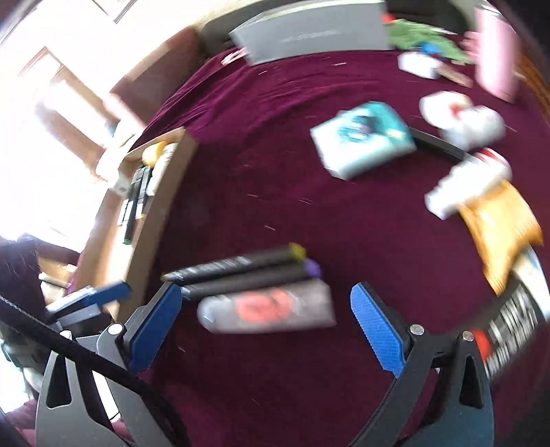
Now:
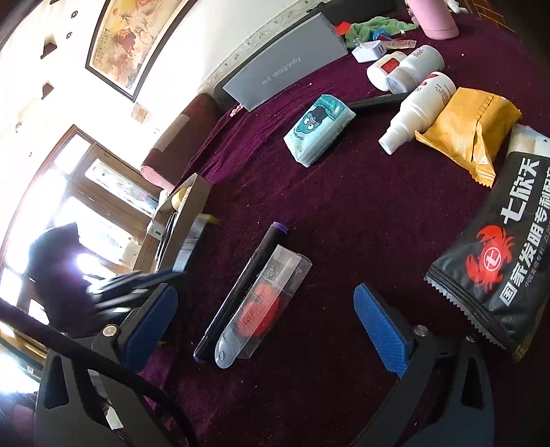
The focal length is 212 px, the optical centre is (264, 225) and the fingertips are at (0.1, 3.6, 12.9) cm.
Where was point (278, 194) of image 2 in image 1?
[297, 200]
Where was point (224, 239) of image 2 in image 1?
[218, 231]
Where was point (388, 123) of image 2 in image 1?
[439, 175]
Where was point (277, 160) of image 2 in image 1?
[297, 151]
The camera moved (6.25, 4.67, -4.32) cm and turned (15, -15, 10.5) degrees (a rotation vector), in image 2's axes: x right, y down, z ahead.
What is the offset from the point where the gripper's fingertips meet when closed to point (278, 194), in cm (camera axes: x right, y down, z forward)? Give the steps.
Match in image 1: (297, 200)
Lens distortion: small
With the camera's turn undone = (297, 200) rotated by (-15, 15, -10.5) degrees = (357, 245)
Disparity in x = 357 - 278 = 79 px
Pixels from centre = 357 - 264 = 93 px
Depth = (focal length * move right - pixels from centre * move ahead) / disparity = (212 * 6.25 - 93 * (-4.32)) / 79 = (1325 - (-401.76)) / 79 = 1726.76 / 79 = 21.9 cm
Right of the camera = (x - centre x) * depth / focal length = (278 - 264) * 21.9 / 212 = 1.4 cm
Down from the camera = (y - centre y) * depth / focal length = (194 - 225) * 21.9 / 212 = -3.2 cm
Offset = (right, down, depth) - fingertips = (1.4, -3.2, 21.9) - (0.1, 3.6, 12.9) = (1.3, -6.8, 9.0) cm
Between the fingers? no
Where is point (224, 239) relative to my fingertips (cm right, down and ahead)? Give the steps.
Match in image 1: (218, 231)
Lens distortion: small
With the camera's turn undone = (218, 231) rotated by (-15, 15, -10.5) degrees = (281, 291)
Disparity in x = 281 - 224 = 57 px
Pixels from centre = 281 - 264 = 17 px
Depth = (focal length * move right - pixels from centre * move ahead) / disparity = (212 * 6.25 - 17 * (-4.32)) / 57 = (1325 - (-73.44)) / 57 = 1398.44 / 57 = 24.5 cm
Right of the camera = (x - centre x) * depth / focal length = (224 - 264) * 24.5 / 212 = -4.6 cm
Down from the camera = (y - centre y) * depth / focal length = (239 - 225) * 24.5 / 212 = 1.6 cm
Offset = (right, down, depth) - fingertips = (-4.6, 1.6, 24.5) - (0.1, 3.6, 12.9) = (-4.7, -2.0, 11.6) cm
Between the fingers? no
